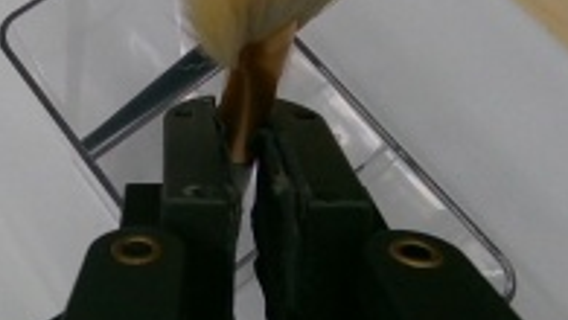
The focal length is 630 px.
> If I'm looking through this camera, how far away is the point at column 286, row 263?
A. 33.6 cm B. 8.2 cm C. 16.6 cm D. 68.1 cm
B
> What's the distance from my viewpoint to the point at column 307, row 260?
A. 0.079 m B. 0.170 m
A
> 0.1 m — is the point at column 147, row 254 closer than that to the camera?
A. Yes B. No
A
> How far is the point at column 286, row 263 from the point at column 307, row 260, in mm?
4 mm
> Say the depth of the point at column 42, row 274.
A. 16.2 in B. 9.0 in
B
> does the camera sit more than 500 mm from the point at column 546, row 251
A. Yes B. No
B
